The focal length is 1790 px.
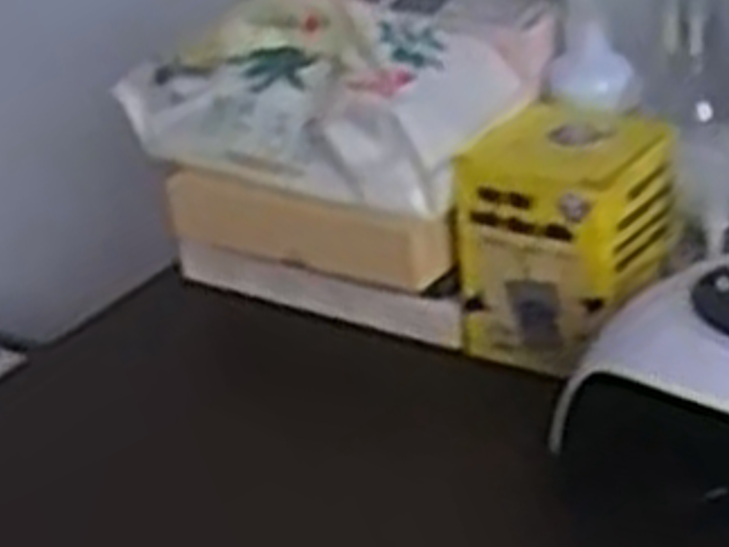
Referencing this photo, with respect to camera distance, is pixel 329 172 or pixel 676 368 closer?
pixel 676 368

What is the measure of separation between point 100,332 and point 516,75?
0.305 m

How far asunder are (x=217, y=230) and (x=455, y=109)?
0.650 feet

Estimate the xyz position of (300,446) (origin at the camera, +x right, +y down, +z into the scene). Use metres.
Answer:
(-0.036, 0.096, 0.991)

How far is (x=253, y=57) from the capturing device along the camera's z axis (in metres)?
1.073

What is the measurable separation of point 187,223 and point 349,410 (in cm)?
21.0

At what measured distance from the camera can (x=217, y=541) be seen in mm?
990

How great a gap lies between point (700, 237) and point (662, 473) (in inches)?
6.81

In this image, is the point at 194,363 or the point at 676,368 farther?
the point at 194,363

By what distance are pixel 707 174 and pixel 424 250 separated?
16.7 centimetres

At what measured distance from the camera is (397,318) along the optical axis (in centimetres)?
108.2

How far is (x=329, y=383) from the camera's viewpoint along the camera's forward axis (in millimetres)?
1002

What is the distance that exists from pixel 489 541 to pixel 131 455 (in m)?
0.206

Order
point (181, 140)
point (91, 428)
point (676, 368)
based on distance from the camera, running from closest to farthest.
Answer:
point (676, 368) < point (91, 428) < point (181, 140)

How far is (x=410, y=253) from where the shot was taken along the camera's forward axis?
40.79 inches

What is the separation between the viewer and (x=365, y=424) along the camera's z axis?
990mm

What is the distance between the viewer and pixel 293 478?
0.989 m

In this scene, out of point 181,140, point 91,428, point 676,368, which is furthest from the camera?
point 181,140

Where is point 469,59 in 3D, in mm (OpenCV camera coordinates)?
(61, -124, 1045)

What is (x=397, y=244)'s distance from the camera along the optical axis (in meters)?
1.034

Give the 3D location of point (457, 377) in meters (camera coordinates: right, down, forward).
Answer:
(0.051, 0.057, 0.980)

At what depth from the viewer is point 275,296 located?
1101 millimetres
